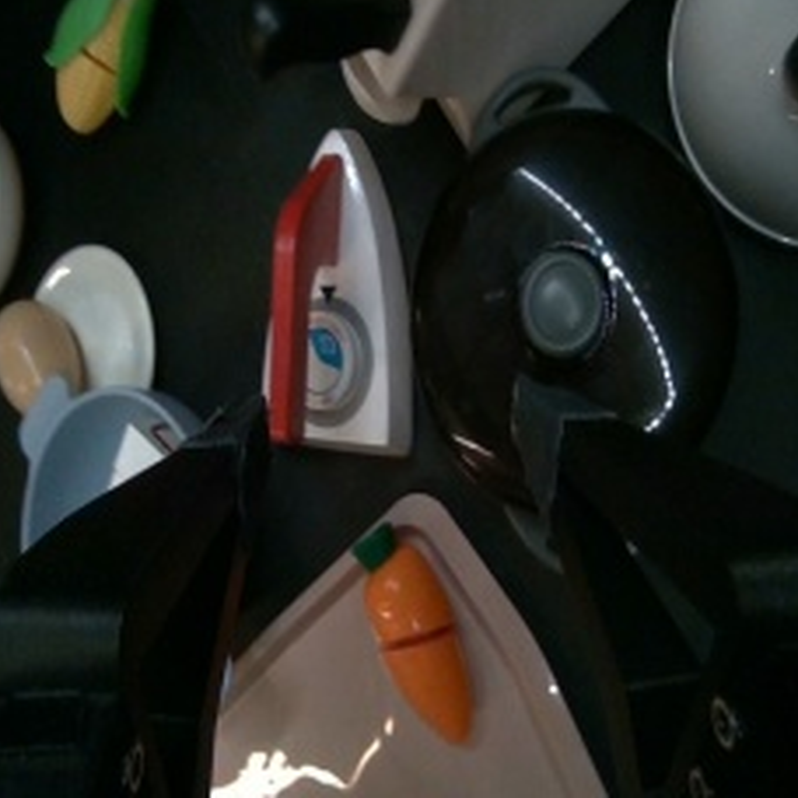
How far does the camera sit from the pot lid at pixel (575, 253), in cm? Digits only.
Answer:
17.2
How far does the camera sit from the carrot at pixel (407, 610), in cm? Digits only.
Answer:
24.0
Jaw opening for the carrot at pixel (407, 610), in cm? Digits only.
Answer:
3.2
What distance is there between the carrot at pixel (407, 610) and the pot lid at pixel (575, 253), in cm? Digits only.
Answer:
13.7
